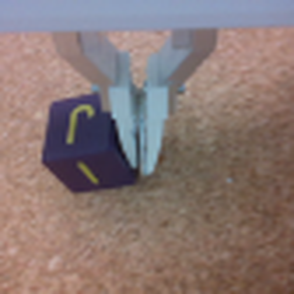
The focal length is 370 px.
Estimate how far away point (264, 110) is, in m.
0.186
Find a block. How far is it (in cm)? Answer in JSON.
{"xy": [82, 148], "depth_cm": 15.6}
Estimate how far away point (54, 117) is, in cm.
16.9
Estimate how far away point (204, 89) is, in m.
0.203
